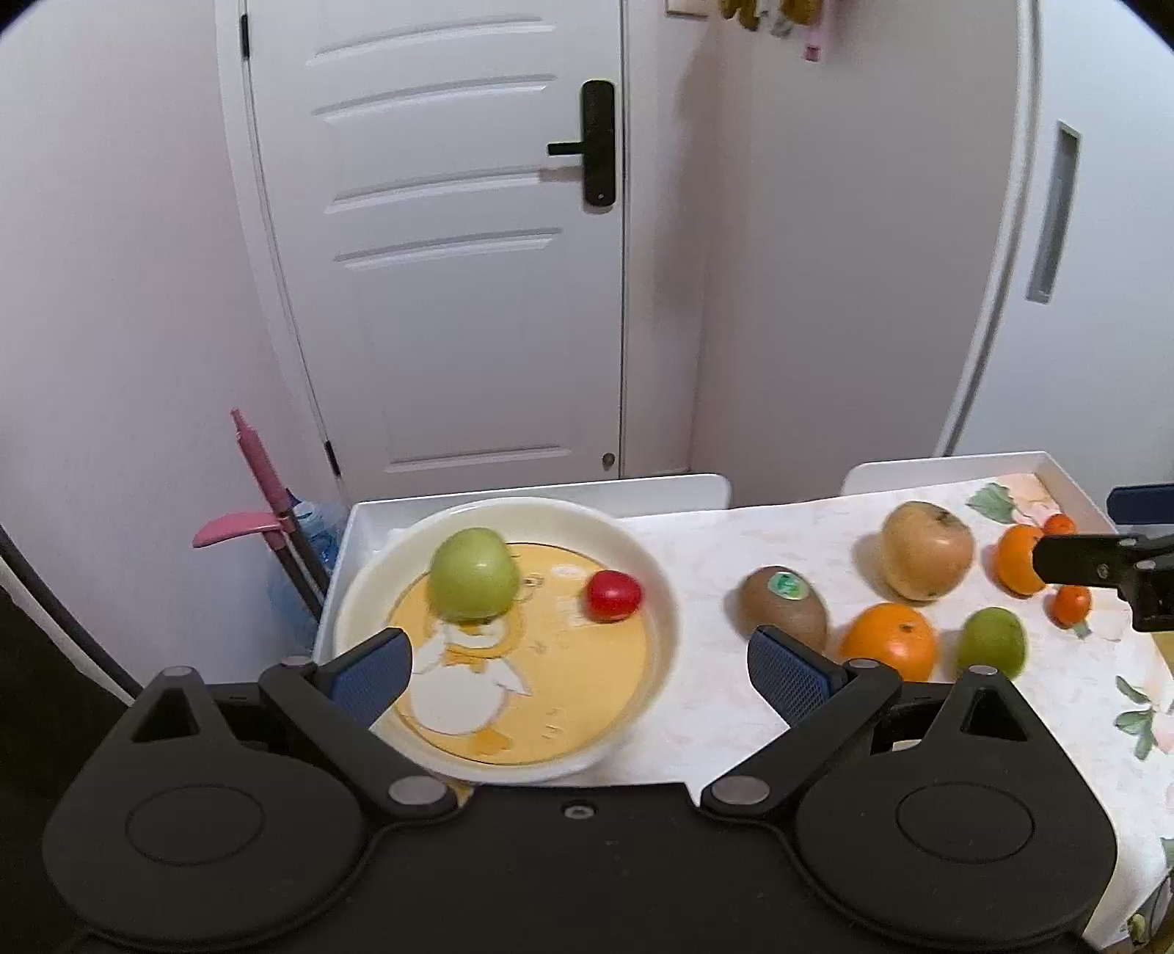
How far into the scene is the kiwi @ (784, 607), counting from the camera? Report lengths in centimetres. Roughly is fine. about 30 centimetres
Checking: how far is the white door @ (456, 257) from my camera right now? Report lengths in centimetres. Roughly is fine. about 106 centimetres
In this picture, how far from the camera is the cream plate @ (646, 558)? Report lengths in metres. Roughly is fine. about 0.34 metres
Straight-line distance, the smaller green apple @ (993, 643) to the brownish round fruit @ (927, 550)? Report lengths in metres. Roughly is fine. about 0.08 metres
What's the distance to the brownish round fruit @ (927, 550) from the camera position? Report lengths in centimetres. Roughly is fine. about 31 centimetres
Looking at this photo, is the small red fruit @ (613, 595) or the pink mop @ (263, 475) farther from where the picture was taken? the pink mop
